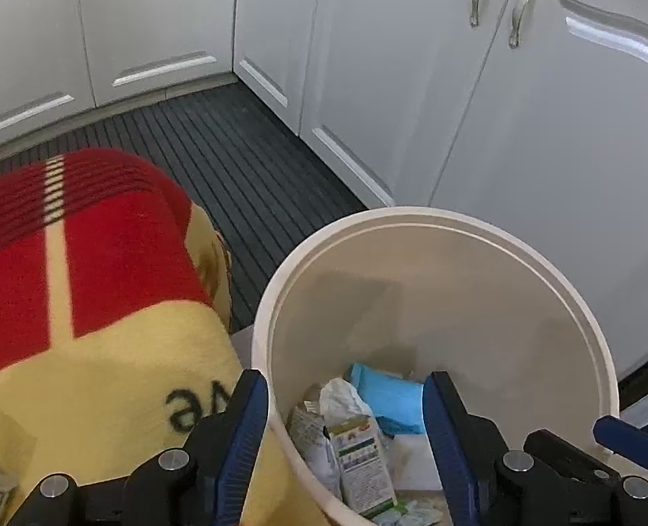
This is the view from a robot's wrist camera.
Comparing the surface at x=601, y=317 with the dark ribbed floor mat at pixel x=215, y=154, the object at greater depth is the dark ribbed floor mat at pixel x=215, y=154.
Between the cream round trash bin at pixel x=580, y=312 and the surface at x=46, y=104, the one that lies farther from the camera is the surface at x=46, y=104.
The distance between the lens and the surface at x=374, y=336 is 0.438 metres.
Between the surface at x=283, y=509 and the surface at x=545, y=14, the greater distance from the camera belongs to the surface at x=545, y=14.
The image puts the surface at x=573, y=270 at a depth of 0.509 metres.
